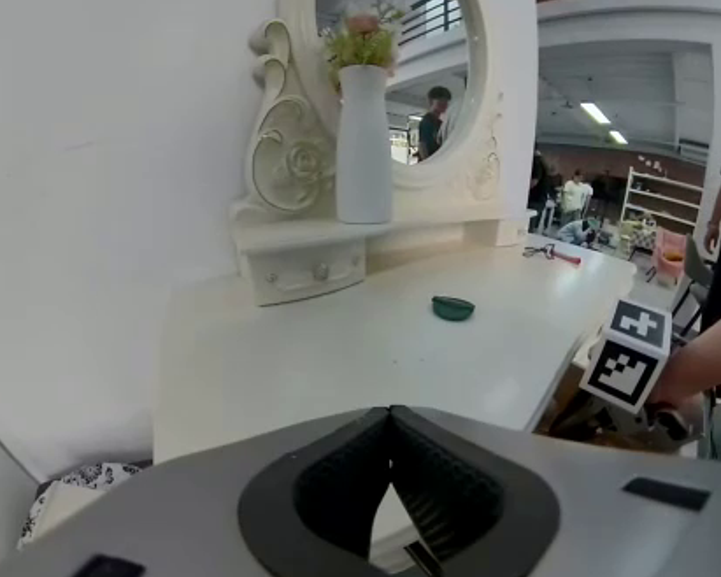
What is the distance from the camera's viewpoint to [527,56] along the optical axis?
606 millimetres

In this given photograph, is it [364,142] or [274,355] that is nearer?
[274,355]

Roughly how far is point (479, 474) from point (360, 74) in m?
0.444

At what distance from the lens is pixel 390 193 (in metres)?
0.413

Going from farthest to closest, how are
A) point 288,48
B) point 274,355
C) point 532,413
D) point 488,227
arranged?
point 488,227 → point 288,48 → point 274,355 → point 532,413

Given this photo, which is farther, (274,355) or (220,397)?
(274,355)

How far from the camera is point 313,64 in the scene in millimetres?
342

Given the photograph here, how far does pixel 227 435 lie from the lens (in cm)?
18.1

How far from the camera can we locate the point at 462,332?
29.5 centimetres

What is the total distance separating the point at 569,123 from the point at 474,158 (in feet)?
16.253

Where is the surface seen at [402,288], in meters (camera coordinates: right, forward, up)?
(0.065, 0.406, 0.000)

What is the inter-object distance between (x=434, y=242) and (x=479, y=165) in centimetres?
25.7

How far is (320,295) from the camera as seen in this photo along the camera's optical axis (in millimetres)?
389

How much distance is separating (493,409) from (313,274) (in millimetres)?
273

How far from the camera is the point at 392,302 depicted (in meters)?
0.368

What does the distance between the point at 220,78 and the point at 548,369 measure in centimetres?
59.2

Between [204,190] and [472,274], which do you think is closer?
[204,190]

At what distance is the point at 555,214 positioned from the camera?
383.3 cm

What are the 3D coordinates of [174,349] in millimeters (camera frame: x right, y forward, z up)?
(-217, 276, -71)

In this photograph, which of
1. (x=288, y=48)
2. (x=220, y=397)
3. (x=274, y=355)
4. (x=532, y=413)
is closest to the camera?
(x=532, y=413)

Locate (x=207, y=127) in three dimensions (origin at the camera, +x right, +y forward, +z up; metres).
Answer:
(-0.243, 0.350, 0.248)

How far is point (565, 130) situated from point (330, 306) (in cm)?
546.2

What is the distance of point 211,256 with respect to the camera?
42.7 cm
